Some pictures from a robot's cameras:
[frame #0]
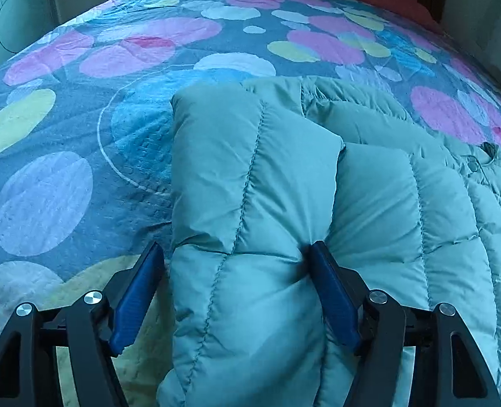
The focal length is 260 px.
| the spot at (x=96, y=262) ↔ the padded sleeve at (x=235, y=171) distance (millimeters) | 84 |
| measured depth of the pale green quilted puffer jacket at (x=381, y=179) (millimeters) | 122 |
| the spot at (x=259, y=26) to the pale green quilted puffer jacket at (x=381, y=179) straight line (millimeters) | 340 |
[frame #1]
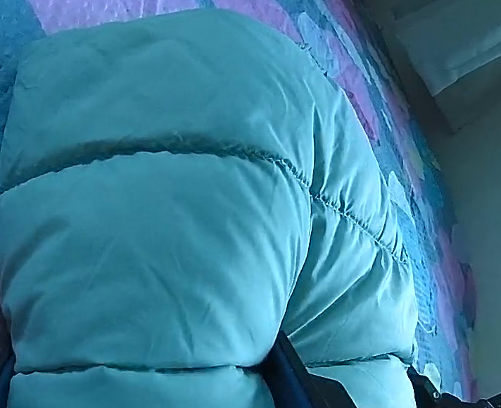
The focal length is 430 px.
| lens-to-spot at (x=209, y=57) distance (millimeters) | 117 |
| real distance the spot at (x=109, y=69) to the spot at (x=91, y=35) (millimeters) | 21 |
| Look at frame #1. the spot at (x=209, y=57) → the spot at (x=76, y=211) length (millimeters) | 56 |
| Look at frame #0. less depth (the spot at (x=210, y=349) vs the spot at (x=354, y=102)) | spot at (x=210, y=349) |
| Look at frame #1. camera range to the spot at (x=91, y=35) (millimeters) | 126 |
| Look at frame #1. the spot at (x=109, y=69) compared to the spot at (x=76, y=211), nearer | spot at (x=76, y=211) |
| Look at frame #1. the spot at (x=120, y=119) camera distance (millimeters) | 106 |
